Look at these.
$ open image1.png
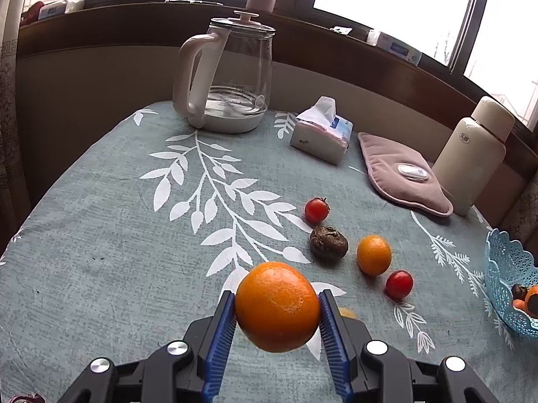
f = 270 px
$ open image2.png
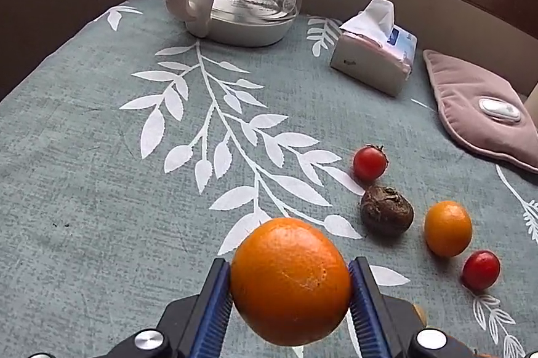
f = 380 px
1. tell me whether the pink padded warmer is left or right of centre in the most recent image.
Right
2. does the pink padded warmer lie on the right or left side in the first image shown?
Right
